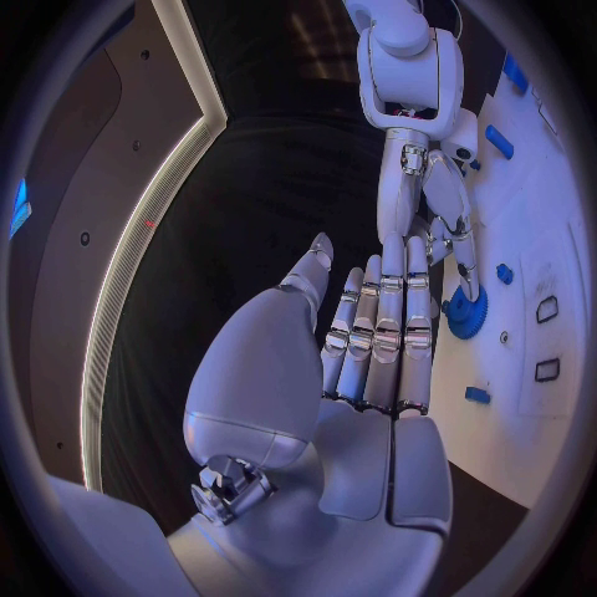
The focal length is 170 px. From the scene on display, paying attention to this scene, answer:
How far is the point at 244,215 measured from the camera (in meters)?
0.760

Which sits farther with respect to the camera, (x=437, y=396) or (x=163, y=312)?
(x=163, y=312)

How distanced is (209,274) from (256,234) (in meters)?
0.267

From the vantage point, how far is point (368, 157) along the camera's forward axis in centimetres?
73.0

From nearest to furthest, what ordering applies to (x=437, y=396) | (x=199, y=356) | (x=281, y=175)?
(x=437, y=396) → (x=199, y=356) → (x=281, y=175)

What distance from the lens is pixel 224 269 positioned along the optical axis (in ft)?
2.296

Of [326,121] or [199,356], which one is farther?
[326,121]

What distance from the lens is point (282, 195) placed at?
74.7 cm

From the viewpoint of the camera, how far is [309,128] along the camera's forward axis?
34.62 inches

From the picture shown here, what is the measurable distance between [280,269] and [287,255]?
5.4 cm

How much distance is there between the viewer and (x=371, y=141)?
2.502 ft

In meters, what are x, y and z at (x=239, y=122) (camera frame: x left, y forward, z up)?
(0.549, 1.118, 1.253)

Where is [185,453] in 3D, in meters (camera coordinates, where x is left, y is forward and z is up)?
(0.509, 0.514, -0.547)

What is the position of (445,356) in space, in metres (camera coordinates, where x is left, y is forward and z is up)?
(-0.215, 0.189, -0.069)

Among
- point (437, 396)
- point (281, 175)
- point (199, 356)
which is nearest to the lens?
point (437, 396)

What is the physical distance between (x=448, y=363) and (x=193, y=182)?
1.496 m

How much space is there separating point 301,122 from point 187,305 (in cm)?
116.0

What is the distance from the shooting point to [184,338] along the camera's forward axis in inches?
25.63

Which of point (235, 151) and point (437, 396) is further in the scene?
point (235, 151)

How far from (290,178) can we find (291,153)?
187mm

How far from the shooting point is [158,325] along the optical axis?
70.4 centimetres

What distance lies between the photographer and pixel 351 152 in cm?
75.8

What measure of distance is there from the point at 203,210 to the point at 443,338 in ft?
3.708
